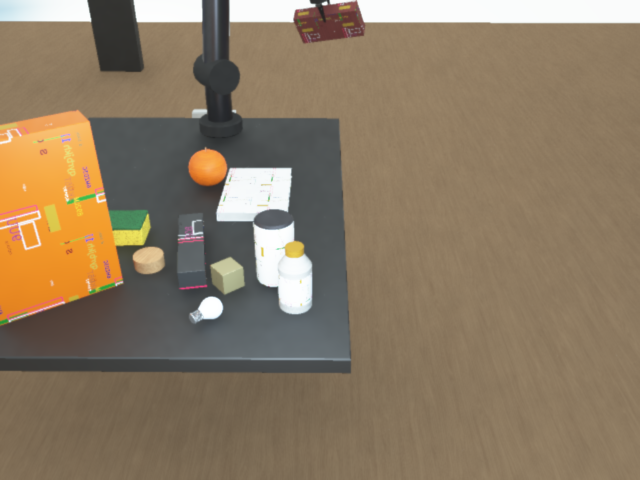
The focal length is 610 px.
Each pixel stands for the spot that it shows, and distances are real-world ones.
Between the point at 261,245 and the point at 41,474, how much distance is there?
90.1 centimetres

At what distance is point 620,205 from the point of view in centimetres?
256.4

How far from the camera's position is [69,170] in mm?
918

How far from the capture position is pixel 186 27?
5.181 meters

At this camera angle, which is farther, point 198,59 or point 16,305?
point 198,59

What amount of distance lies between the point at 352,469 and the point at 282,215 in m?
0.753

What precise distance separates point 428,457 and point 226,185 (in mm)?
814

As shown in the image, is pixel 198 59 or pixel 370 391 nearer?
pixel 198 59

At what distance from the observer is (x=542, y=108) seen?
354.0 cm

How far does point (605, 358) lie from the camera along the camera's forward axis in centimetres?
178.7

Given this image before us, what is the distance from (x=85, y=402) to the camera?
1.643m

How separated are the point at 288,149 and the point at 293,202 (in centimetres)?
27.7

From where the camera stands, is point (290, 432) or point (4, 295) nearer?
point (4, 295)

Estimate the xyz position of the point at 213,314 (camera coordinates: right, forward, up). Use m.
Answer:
(-0.167, 0.961, -0.117)

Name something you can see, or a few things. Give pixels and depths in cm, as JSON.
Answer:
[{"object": "cube", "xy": [227, 275], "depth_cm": 101.9}]

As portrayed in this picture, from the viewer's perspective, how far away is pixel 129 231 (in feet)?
3.757

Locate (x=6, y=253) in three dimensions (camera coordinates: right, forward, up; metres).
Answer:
(-0.470, 0.920, -0.020)

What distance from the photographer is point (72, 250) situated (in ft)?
3.210
